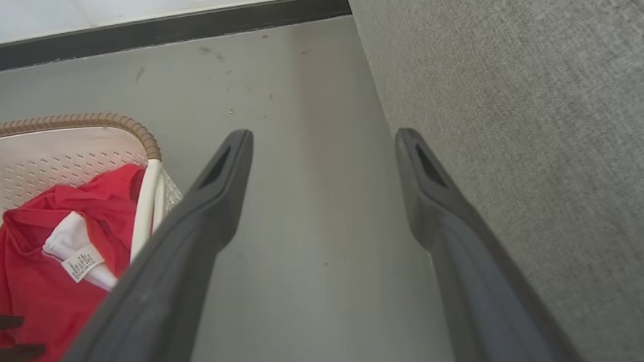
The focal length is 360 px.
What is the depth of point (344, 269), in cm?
39.0
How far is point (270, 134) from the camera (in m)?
0.488
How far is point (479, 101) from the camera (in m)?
0.164
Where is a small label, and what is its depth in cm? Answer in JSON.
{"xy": [84, 259], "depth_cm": 34.7}
